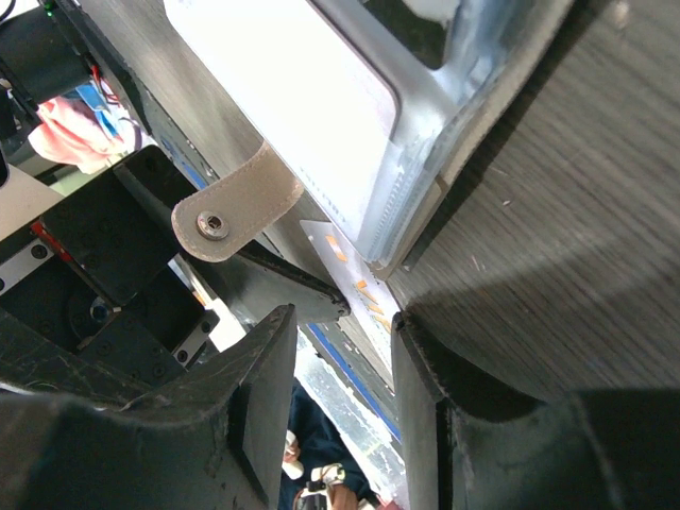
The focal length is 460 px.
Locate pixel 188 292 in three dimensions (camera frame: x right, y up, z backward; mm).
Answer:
(-80, -20, -245)

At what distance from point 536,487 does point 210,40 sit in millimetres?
114

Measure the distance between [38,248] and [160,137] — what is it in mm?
220

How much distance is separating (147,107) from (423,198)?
1.144 feet

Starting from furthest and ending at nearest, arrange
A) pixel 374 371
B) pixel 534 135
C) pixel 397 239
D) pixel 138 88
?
pixel 138 88
pixel 374 371
pixel 397 239
pixel 534 135

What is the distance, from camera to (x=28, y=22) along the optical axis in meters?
0.365

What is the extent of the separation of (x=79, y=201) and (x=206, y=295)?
86 millimetres

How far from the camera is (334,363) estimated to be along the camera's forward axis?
322 mm

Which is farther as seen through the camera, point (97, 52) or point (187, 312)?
point (97, 52)

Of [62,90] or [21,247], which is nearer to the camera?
[21,247]

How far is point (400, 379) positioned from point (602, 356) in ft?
0.180

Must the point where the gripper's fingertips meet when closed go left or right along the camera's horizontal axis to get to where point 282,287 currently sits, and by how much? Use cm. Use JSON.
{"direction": "left", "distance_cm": 2.7}

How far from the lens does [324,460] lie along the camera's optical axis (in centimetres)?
102.3

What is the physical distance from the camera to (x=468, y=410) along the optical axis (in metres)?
0.065

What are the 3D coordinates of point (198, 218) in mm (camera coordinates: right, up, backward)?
(-41, 11, -136)

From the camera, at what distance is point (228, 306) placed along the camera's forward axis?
0.777 feet

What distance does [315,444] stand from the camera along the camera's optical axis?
40.99 inches

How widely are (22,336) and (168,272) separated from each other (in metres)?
0.083

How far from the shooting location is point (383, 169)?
0.078 m

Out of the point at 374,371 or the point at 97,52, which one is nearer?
the point at 374,371

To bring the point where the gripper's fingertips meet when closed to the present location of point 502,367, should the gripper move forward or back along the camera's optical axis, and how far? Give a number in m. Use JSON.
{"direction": "back", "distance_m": 0.039}

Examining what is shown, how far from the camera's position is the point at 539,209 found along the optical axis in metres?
0.068

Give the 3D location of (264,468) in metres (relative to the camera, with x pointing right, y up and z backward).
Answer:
(-0.015, -0.042, -0.091)

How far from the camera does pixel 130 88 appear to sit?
1.162 feet

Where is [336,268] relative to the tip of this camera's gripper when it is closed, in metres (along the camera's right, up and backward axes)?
(-0.002, 0.015, -0.032)

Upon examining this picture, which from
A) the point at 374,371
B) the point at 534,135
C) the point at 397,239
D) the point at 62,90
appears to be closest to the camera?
the point at 534,135

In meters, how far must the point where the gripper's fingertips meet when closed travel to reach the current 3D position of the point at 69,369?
0.095
